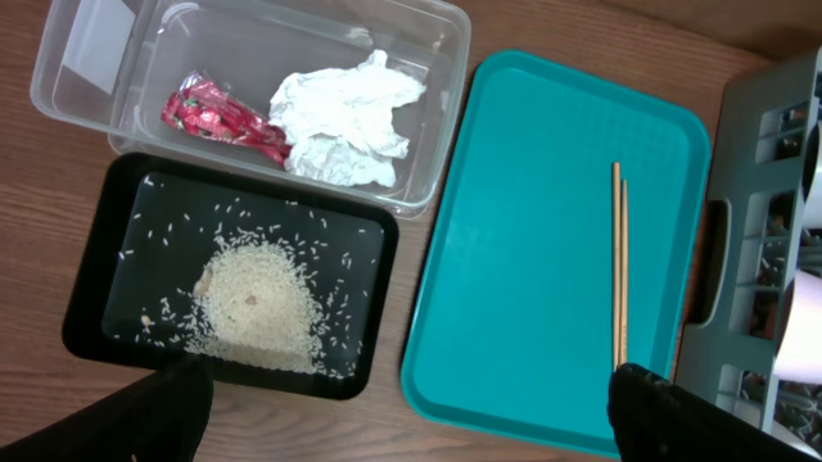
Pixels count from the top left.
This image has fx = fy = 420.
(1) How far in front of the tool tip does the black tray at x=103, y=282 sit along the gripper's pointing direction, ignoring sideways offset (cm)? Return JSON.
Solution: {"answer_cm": 25.8}
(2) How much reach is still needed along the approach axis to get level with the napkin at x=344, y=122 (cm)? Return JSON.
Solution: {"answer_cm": 34.3}
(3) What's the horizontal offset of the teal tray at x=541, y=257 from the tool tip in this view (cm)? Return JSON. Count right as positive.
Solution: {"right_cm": 14.6}
